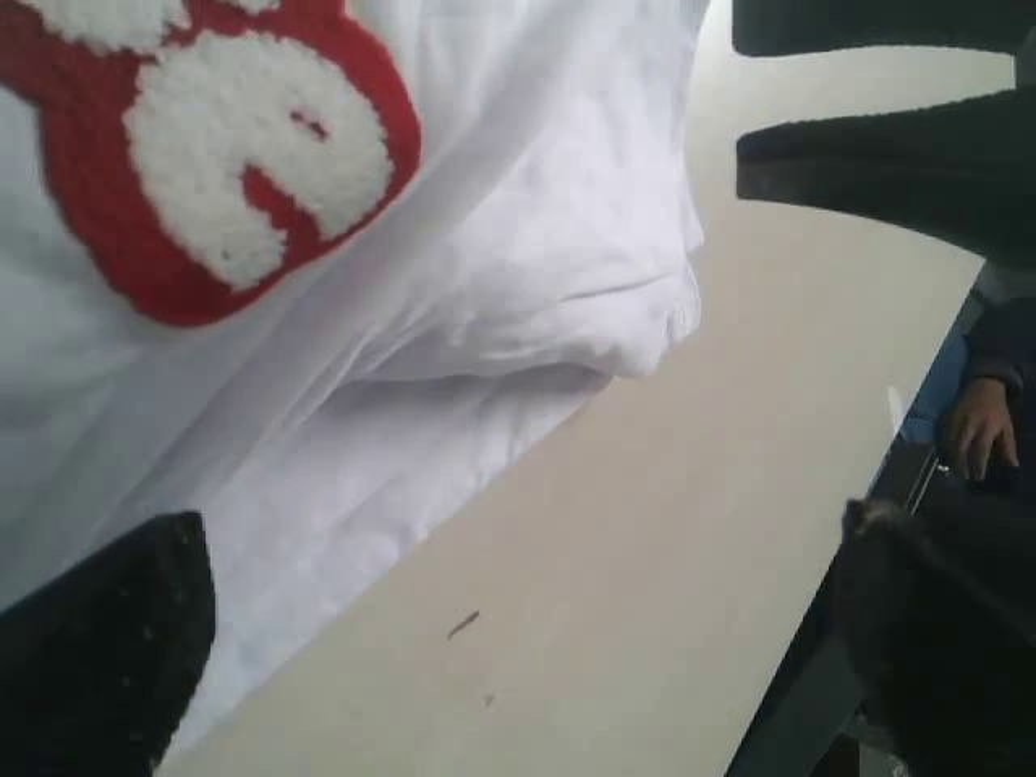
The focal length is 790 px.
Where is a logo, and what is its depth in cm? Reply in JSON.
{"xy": [211, 144], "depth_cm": 13.3}
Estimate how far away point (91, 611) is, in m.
0.089
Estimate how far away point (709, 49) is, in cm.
34.5
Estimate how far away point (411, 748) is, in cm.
24.4
